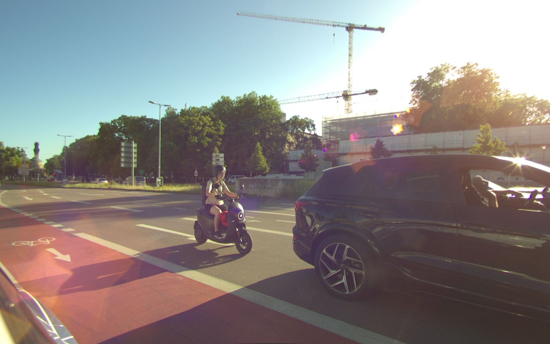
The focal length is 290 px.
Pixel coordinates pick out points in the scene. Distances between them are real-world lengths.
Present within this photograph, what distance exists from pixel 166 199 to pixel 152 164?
145 ft

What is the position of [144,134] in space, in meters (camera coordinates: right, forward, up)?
(-33.15, 75.08, 9.24)

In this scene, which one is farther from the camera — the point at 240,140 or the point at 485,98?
the point at 240,140

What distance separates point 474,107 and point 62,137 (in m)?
68.7

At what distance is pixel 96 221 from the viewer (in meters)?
9.60

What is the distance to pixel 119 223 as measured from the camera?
9.06 m

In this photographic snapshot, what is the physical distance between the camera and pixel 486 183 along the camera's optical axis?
3370mm

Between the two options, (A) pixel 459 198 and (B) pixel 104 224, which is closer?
(A) pixel 459 198

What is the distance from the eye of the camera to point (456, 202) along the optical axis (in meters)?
2.72

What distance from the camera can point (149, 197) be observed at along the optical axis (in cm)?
2036

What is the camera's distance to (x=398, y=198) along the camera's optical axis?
313 cm

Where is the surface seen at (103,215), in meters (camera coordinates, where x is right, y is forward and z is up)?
(-6.39, 10.91, -1.66)

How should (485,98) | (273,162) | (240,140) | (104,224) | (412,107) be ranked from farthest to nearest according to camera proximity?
(273,162)
(240,140)
(412,107)
(485,98)
(104,224)

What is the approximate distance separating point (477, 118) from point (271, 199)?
47994 mm

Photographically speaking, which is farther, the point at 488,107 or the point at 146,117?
the point at 146,117

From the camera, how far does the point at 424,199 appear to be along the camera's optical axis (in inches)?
113

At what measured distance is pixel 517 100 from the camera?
46381mm

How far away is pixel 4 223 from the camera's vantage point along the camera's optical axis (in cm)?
949

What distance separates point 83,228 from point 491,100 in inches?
2325

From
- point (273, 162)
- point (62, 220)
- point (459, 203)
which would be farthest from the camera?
point (273, 162)

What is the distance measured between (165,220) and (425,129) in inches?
2136

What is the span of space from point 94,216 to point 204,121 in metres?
55.2

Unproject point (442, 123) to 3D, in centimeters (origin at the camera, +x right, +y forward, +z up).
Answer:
(2894, 4821, 780)
